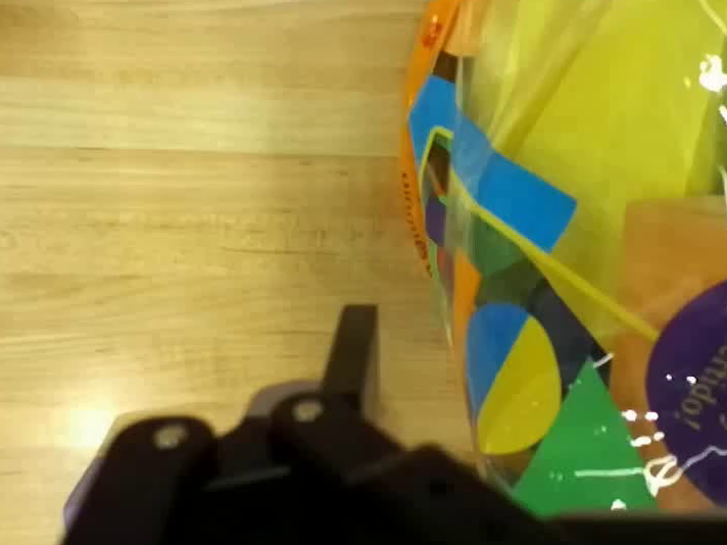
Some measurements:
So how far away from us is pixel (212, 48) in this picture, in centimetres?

Estimated at 29.3 centimetres.

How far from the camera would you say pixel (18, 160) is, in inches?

Roughly 12.0 inches from the viewpoint.

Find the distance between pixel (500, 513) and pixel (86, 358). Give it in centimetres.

Straight line: 27.8 centimetres.

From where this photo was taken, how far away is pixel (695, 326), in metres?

Pixel (695, 326) sits about 0.144 metres away.

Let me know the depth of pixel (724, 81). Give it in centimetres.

Approximately 14.4 centimetres.

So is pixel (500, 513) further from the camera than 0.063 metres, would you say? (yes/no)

Yes

